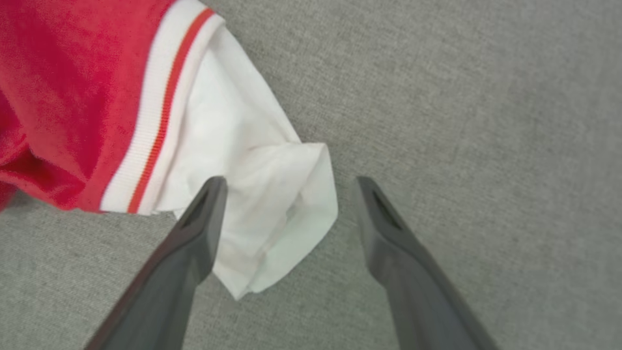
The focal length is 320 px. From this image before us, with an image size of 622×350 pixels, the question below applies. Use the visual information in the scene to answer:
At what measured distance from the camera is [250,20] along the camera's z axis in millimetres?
142

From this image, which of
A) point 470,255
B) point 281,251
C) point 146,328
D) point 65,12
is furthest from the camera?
point 470,255

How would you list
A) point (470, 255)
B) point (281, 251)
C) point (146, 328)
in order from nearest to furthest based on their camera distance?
point (146, 328), point (281, 251), point (470, 255)

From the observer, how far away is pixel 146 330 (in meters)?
0.061

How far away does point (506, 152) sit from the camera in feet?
0.537

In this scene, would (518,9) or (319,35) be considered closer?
(319,35)

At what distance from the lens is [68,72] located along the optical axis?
97 millimetres

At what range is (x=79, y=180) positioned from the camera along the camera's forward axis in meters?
0.104

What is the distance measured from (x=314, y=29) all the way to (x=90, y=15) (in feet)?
0.301

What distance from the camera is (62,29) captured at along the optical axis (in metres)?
0.095

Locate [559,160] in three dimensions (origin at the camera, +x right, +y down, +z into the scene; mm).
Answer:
(128, -8, 170)

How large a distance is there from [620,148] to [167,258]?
0.231 m

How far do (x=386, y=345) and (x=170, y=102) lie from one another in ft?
0.457

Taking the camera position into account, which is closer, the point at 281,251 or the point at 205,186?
the point at 205,186

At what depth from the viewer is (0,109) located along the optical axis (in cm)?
9.3

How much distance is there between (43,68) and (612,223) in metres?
0.267

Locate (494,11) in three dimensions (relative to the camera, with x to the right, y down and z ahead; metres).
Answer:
(0.095, -0.085, 0.167)

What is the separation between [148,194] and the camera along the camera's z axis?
108 mm

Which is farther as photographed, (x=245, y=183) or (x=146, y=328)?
(x=245, y=183)

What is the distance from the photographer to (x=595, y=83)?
0.178 meters

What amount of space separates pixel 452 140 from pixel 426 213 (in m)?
0.038

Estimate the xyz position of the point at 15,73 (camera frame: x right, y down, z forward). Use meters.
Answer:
(-0.092, -0.032, 0.088)
